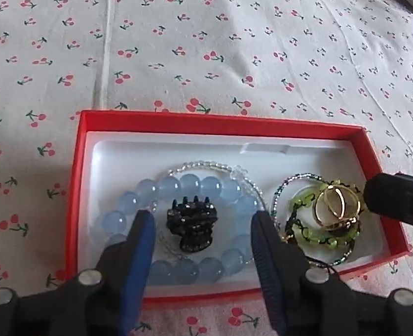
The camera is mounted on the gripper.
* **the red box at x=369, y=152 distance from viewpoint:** 18.1 cm.
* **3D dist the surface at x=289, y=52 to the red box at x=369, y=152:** 17.3 cm.
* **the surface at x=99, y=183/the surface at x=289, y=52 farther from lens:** The surface at x=289, y=52.
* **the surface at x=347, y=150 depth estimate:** 19.2 cm.
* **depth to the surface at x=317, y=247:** 15.6 cm.
